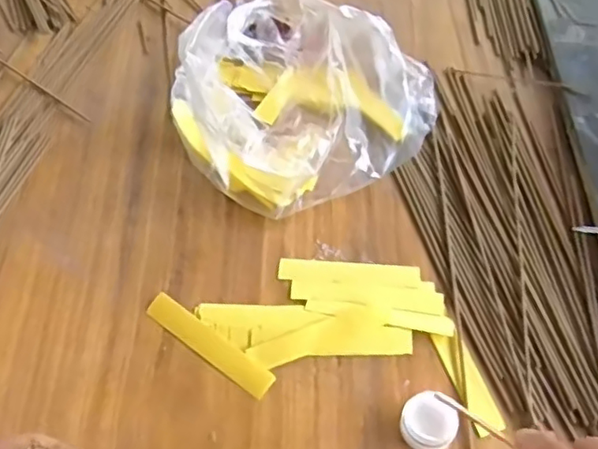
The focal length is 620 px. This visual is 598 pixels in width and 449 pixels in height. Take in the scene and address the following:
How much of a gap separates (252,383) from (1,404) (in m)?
0.173

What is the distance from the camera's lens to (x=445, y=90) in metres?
0.621

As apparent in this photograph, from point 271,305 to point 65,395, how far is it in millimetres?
158

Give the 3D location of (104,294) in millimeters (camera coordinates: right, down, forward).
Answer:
(-150, 55, 484)

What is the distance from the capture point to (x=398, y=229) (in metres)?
0.520

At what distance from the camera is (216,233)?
0.520 meters

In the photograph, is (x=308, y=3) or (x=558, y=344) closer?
(x=558, y=344)

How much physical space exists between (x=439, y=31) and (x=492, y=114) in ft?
0.442

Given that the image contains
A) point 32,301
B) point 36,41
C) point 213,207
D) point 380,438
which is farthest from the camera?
point 36,41

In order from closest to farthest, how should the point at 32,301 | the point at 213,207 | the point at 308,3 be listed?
the point at 32,301
the point at 213,207
the point at 308,3

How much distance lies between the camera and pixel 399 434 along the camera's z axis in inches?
16.44

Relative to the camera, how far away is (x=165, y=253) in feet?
1.662

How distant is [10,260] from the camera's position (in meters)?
0.499

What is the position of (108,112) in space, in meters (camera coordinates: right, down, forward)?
(-0.179, -0.105, 0.600)

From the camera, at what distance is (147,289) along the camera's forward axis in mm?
486

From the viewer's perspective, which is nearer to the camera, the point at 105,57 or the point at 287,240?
the point at 287,240

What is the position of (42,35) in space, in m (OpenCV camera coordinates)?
(-0.261, -0.192, 0.657)

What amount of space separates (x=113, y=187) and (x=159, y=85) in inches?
5.21

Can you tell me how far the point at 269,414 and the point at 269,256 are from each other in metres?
0.132

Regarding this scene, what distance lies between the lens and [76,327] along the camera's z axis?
1.535 ft

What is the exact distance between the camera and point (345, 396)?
433 mm

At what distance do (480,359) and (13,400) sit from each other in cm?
33.1
